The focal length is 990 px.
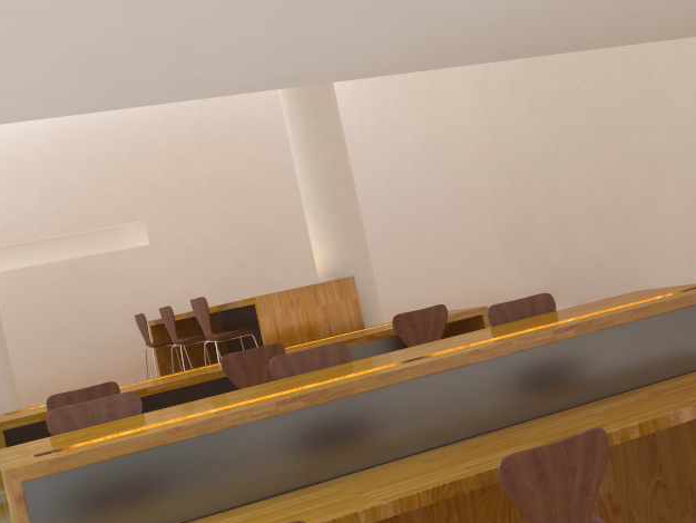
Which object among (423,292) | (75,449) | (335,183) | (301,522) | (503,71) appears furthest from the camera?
(423,292)

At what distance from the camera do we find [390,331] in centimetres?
622

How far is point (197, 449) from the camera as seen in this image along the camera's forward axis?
321 centimetres

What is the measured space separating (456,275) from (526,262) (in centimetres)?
111

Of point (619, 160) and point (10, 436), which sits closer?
point (10, 436)

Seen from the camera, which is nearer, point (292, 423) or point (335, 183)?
point (292, 423)

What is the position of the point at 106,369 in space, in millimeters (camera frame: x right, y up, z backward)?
(-2434, -1087, -9808)

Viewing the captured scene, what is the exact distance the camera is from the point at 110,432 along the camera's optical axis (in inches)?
135

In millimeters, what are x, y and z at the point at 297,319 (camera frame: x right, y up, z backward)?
(-347, -401, -6803)

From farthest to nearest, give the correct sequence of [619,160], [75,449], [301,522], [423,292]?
[423,292] → [619,160] → [75,449] → [301,522]

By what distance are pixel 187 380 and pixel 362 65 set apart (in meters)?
4.46

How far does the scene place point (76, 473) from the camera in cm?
304

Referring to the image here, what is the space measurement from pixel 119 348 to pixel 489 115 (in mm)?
4356

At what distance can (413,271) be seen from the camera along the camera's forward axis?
9884mm

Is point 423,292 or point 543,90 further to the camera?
point 423,292

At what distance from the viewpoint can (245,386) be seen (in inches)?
217

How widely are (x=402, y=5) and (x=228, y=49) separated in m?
0.20

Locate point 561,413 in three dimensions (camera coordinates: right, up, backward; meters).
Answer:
(0.81, -0.58, -3.77)

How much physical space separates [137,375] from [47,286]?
1269mm

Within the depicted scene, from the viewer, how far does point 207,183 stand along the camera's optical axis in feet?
34.4

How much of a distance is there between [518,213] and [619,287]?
1234mm

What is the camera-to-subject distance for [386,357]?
4.15 meters

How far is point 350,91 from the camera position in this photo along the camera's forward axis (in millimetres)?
10399
